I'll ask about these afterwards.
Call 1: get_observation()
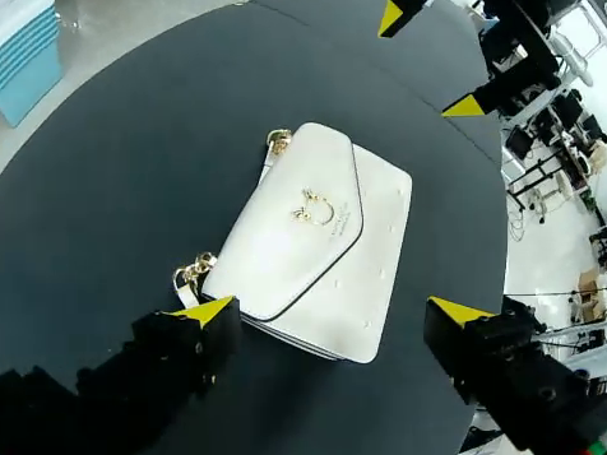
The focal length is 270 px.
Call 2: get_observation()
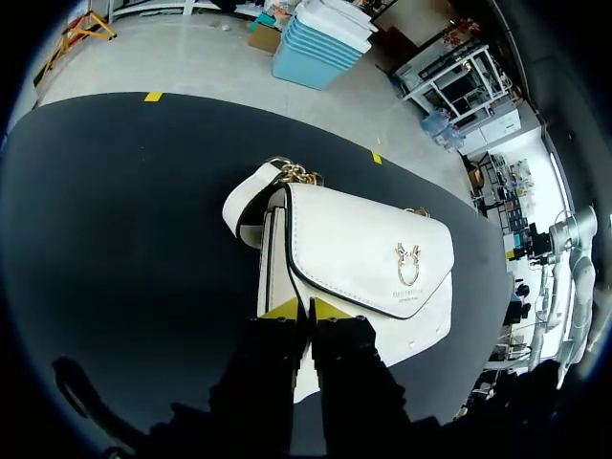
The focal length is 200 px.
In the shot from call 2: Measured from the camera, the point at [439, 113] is 218 centimeters away.
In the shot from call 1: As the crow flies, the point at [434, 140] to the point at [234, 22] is 42 centimeters.
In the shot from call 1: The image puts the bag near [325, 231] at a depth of 21 centimeters.
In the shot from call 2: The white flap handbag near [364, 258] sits 13 centimeters from the camera.
